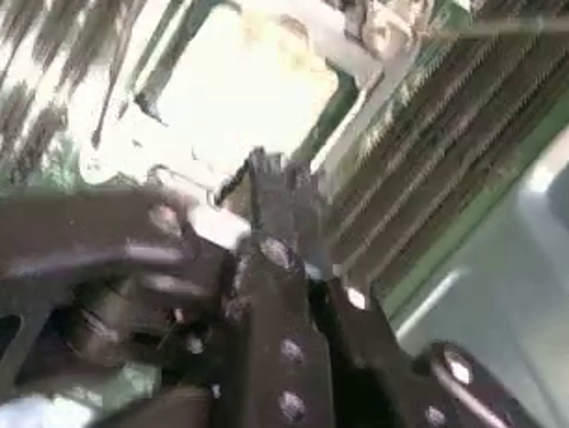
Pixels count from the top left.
Is the surface at (x=95, y=211) out past 5cm from the camera? True or false?
True.

Find the depth of the surface at (x=116, y=227). (in centimetres)
Roughly 10.3cm.

What is the distance between the surface at (x=207, y=229) and the surface at (x=56, y=38), measured point to point, in centimetres?
Roughly 11.4cm.

How far into the scene is the surface at (x=484, y=427), counting from the camera, in centimetres?
Roughly 10.8cm.

How far into the scene is the surface at (x=56, y=38), counting from the camera, in centimetres?
Roughly 21.0cm.

Of the two, the surface at (x=235, y=386) and the surface at (x=207, y=229), which one is farther back?
The surface at (x=207, y=229).

